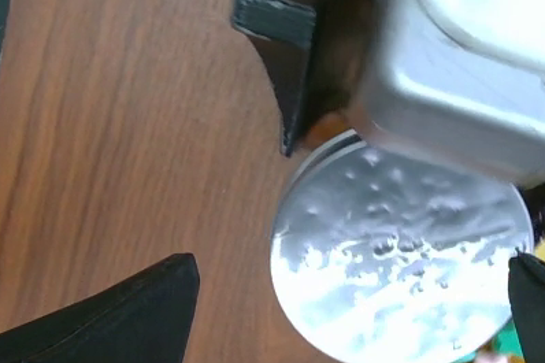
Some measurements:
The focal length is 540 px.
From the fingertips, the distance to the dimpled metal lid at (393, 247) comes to 2.4 cm.
